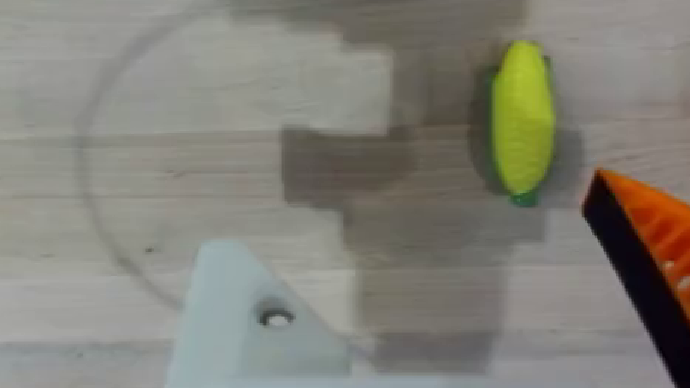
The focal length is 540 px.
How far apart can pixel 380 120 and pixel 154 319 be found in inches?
7.75

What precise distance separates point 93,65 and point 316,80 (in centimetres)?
14.2

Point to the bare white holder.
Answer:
(246,335)

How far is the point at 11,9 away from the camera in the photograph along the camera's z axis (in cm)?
33.9

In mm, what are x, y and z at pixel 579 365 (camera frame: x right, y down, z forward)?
(153, 112, 352)

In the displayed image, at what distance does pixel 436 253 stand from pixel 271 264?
0.107 m

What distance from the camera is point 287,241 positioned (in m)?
0.346

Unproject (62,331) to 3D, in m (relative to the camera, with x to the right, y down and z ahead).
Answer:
(-0.187, 0.091, 0.355)

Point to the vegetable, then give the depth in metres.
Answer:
[522,120], 0.301 metres

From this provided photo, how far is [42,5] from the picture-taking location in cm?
33.8

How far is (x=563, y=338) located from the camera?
0.350 metres

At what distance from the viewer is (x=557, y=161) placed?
336 mm

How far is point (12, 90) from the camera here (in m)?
0.345

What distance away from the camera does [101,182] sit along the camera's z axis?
34.3cm

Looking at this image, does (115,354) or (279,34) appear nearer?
(279,34)

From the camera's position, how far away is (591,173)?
0.337 meters

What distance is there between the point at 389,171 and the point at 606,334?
17.6cm

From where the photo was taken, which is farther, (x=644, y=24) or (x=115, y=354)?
(x=115, y=354)
